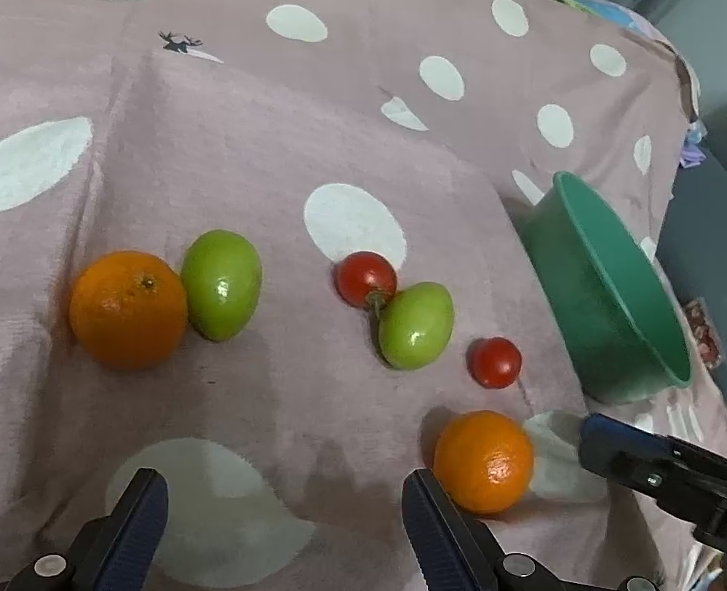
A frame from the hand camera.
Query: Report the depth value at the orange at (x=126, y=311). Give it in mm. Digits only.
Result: 130
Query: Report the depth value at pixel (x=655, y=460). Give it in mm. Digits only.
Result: 152
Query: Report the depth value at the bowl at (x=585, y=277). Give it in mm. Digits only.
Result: 276
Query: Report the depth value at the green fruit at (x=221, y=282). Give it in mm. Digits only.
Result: 166
